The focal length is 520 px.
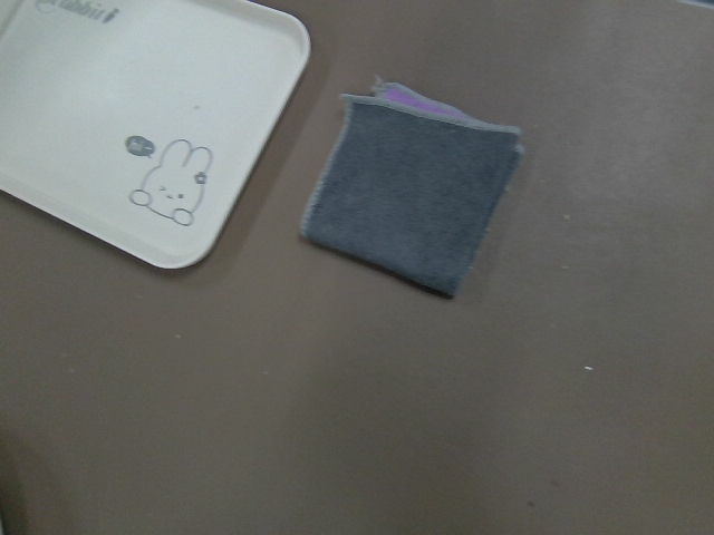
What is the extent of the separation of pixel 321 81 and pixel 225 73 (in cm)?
8.2

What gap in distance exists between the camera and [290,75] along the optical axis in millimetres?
410

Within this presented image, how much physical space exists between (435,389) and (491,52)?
252 millimetres

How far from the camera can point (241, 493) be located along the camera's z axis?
13.95 inches

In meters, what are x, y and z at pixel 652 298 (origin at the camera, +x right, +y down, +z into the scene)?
(0.191, 0.021, 0.335)

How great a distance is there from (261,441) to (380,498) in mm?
90

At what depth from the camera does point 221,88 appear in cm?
41.9

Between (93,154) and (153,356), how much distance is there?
0.179 metres

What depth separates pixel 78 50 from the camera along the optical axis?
1.484 ft

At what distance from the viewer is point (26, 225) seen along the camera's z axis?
42.6 centimetres

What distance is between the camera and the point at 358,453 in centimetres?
34.7

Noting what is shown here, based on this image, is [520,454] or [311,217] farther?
[311,217]

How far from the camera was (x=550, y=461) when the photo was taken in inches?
12.84

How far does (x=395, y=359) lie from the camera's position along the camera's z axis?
35.5cm

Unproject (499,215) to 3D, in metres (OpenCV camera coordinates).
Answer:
(0.099, -0.035, 0.363)

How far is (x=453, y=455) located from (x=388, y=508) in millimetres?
55

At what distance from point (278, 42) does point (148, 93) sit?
117 millimetres

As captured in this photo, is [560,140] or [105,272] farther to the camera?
[105,272]

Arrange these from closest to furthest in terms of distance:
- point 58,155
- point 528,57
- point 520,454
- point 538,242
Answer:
point 520,454 → point 538,242 → point 528,57 → point 58,155

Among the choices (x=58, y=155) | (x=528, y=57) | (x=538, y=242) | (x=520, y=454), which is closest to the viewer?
(x=520, y=454)

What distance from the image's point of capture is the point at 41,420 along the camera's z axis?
1.278 feet

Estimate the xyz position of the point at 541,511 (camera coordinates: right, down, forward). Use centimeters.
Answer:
(11.4, 15.3, 32.2)

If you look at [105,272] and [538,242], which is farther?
[105,272]
